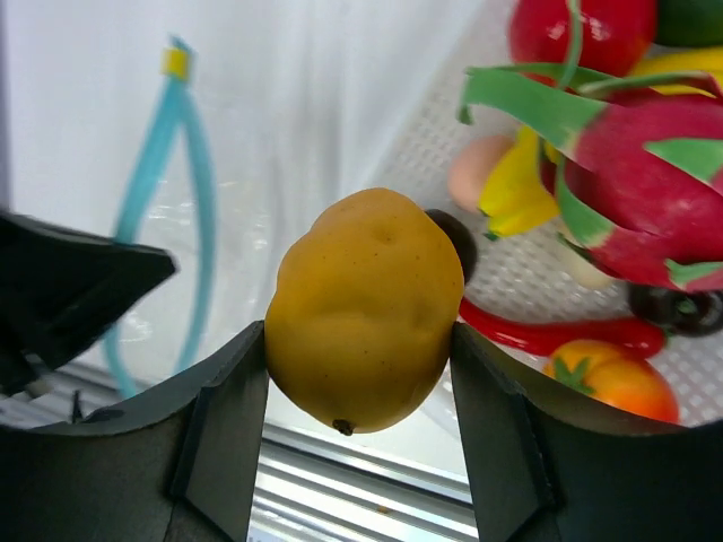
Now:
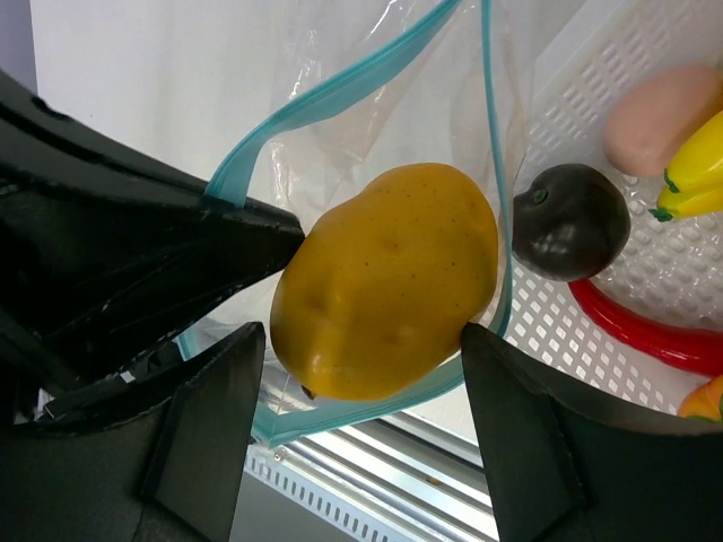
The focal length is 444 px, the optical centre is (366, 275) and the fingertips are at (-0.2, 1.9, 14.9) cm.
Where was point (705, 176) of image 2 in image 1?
[504, 204]
